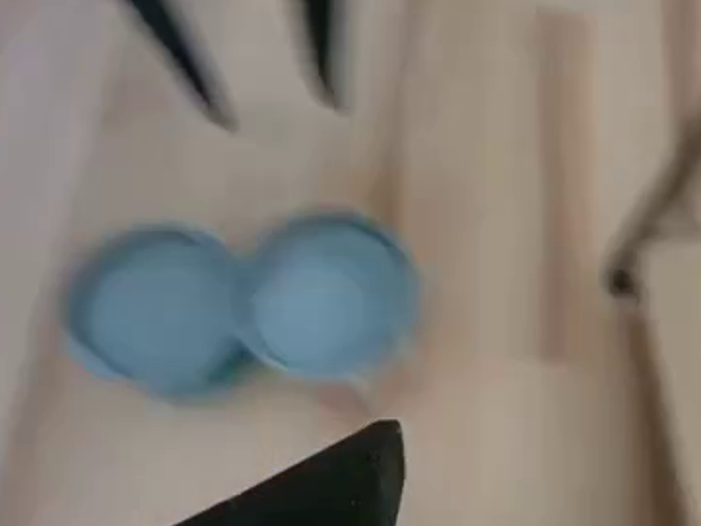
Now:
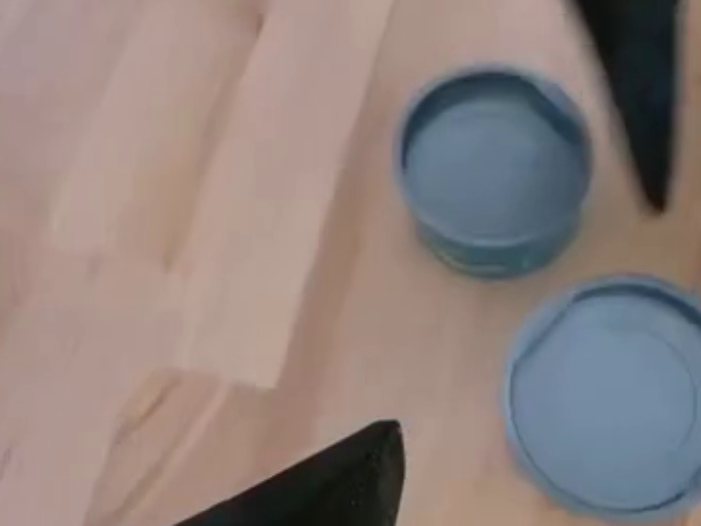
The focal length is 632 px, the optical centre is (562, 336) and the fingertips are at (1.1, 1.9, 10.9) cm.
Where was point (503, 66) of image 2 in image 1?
[161, 225]
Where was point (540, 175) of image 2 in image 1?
[209, 308]
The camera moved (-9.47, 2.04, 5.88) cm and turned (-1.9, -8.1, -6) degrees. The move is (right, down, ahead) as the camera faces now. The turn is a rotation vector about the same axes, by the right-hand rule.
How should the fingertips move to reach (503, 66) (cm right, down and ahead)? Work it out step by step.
Match in image 1: (161, 225)
Lens distortion: small
With the camera's turn undone = (161, 225) rotated by (1.9, 8.1, 6) degrees = (288, 178)
Shift in x = 288 - 503 = -215 px
Pixels from centre = 288 - 562 = -274 px
Depth = (focal length × move right - pixels from centre × move ahead) / shift = (632 × (-9.47) - (-274) × 5.88) / (-215) = (-5985.04 - (-1611.12)) / (-215) = -4373.92 / (-215) = 20.3 cm
Right of the camera = (x - centre x) × depth / focal length = (503 - 562) × 20.3 / 632 = -1.9 cm
Down from the camera = (y - centre y) × depth / focal length = (66 - 336) × 20.3 / 632 = -8.7 cm
Offset = (right, down, depth) - fingertips = (-1.9, -8.7, 20.3) - (1.1, 1.9, 10.9) = (-3.0, -10.6, 9.4) cm
Is that point where the fingertips would close? no
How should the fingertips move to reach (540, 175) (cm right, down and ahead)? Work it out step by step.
Match in image 1: (209, 308)
Lens distortion: small
With the camera's turn undone = (209, 308) rotated by (1.9, 8.1, 6) degrees = (323, 259)
Shift in x = 323 - 540 = -217 px
Pixels from centre = 323 - 562 = -239 px
Depth = (focal length × move right - pixels from centre × move ahead) / shift = (632 × (-9.47) - (-239) × 5.88) / (-217) = (-5985.04 - (-1405.32)) / (-217) = -4579.72 / (-217) = 21.1 cm
Right of the camera = (x - centre x) × depth / focal length = (540 - 562) × 21.1 / 632 = -0.7 cm
Down from the camera = (y - centre y) × depth / focal length = (175 - 336) × 21.1 / 632 = -5.4 cm
Offset = (right, down, depth) - fingertips = (-0.7, -5.4, 21.1) - (1.1, 1.9, 10.9) = (-1.8, -7.3, 10.2) cm
Is that point where the fingertips would close? no
